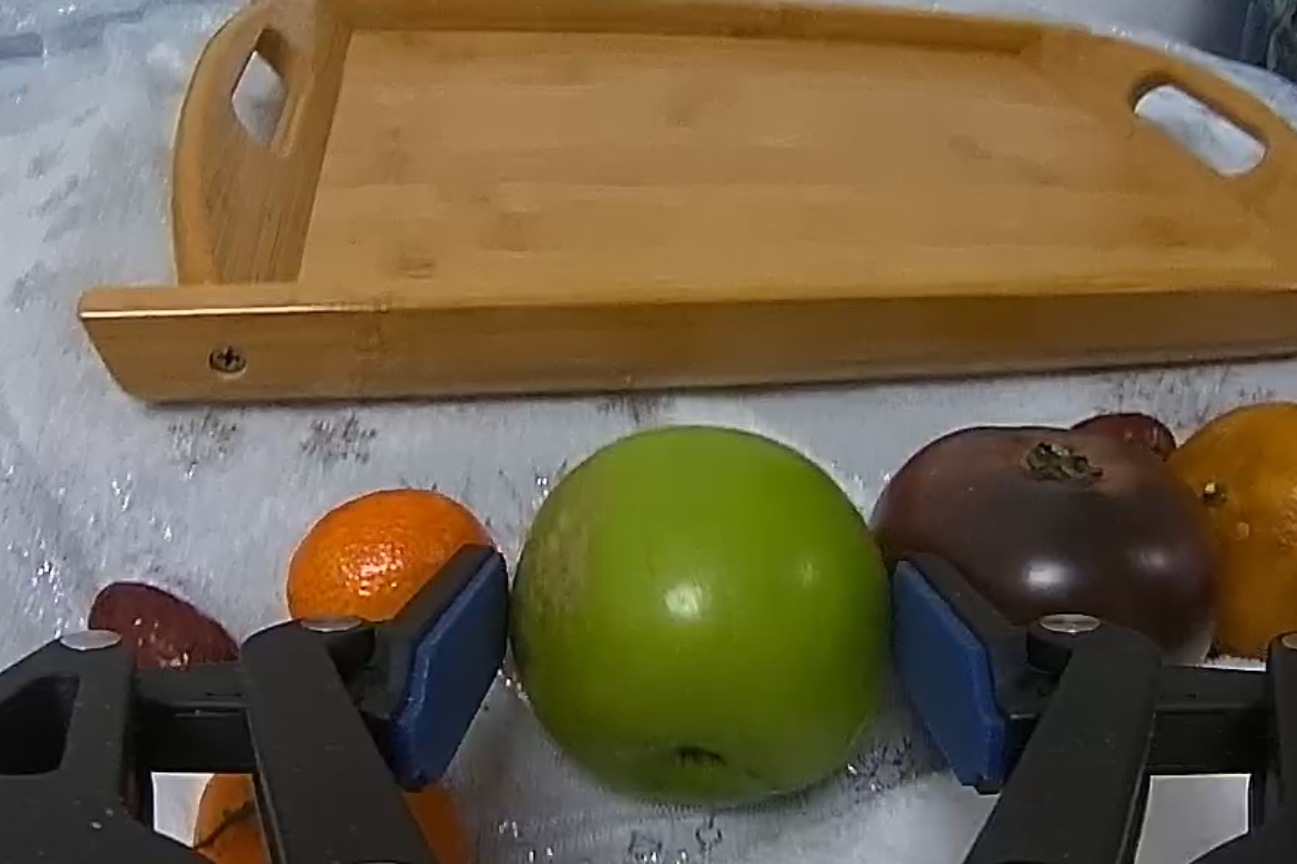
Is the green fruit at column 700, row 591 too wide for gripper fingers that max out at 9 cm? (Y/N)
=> N
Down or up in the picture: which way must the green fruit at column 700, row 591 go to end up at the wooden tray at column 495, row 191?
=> up
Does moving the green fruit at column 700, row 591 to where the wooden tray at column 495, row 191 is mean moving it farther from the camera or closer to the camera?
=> farther
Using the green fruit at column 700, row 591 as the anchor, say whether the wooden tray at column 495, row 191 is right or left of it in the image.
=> left
